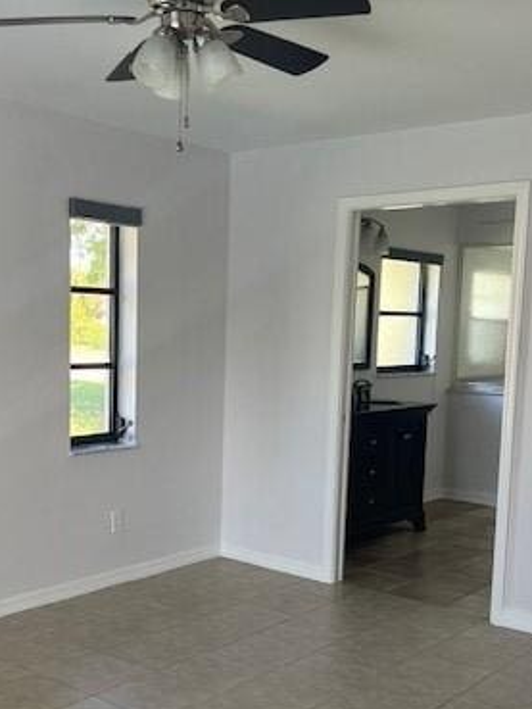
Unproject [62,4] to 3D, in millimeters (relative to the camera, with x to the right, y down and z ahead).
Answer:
(-652, -1112, 3008)

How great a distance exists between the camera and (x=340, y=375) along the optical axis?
514 cm

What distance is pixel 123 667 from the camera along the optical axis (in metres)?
3.74

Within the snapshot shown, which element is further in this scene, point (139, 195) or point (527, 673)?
point (139, 195)

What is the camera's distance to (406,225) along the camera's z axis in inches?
279

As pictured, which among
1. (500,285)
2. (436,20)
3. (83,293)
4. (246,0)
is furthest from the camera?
(500,285)

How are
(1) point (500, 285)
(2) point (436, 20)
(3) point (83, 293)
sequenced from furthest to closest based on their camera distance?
1. (1) point (500, 285)
2. (3) point (83, 293)
3. (2) point (436, 20)

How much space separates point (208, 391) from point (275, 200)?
117cm

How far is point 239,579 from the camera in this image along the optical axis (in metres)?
5.14

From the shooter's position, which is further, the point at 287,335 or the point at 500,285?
the point at 500,285

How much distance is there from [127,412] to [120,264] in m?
0.81

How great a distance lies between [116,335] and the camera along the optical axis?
5.04m

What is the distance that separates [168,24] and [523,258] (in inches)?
93.2

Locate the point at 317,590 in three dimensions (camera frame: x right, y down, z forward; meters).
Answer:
(0.28, 1.29, 5.00)

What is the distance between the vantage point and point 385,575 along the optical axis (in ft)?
17.6

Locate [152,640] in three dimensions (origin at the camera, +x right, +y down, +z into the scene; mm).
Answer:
(-512, 1297, 4082)

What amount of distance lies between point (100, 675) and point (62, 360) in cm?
164

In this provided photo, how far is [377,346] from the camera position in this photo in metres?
7.03

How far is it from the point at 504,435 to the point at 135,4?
2.62 metres

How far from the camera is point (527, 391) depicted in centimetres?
444

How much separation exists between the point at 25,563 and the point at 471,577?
8.39 feet

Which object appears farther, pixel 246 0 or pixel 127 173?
pixel 127 173

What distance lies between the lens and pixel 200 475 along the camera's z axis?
18.0 ft
